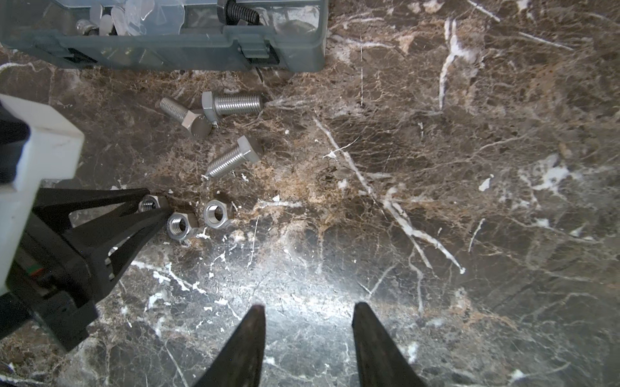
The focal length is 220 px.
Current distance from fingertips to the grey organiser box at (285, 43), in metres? 0.163
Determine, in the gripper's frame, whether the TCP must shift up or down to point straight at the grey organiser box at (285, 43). up
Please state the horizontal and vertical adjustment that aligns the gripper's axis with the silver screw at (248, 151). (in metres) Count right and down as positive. (-0.052, -0.035)
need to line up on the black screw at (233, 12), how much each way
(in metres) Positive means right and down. (-0.069, -0.135)
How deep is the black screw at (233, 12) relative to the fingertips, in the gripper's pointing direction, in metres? 0.176
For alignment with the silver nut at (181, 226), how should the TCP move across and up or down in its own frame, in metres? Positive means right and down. (-0.128, 0.038)
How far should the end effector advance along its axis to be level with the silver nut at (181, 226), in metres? 0.116
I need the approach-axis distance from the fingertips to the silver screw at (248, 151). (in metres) 0.114
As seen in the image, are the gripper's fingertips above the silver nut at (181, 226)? no
